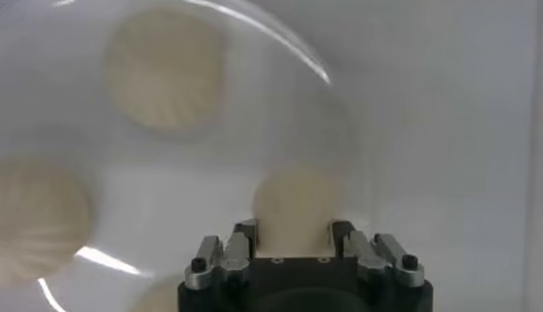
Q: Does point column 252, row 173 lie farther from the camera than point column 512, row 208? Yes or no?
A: no
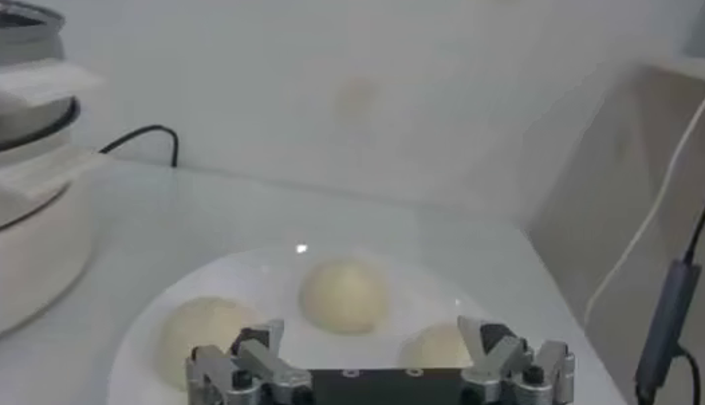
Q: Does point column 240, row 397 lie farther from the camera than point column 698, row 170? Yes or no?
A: no
